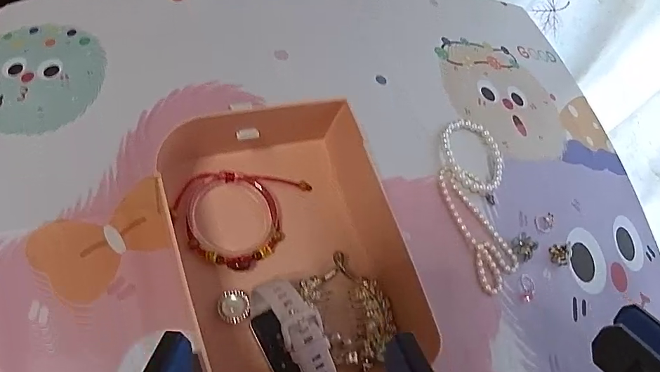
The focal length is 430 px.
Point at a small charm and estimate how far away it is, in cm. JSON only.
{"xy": [522, 245], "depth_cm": 33.6}
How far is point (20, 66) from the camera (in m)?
0.284
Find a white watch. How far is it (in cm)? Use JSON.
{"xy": [300, 321], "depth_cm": 20.4}
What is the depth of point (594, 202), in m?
0.392
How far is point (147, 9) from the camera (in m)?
0.338
